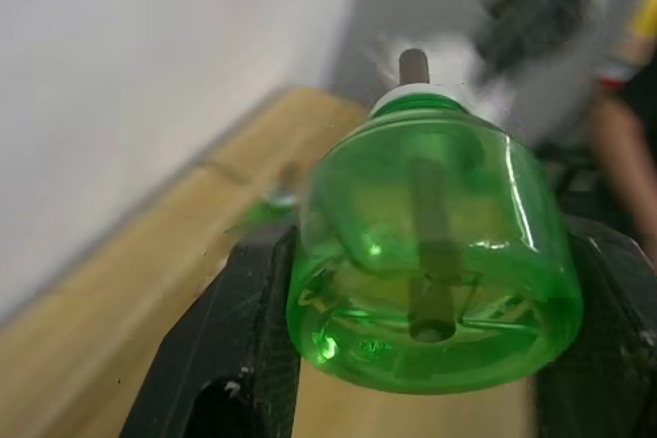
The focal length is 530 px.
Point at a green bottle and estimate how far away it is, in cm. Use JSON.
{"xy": [434, 285], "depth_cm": 7.0}
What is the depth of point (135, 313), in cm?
31.8
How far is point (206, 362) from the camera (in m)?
0.06
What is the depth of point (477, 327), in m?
0.08
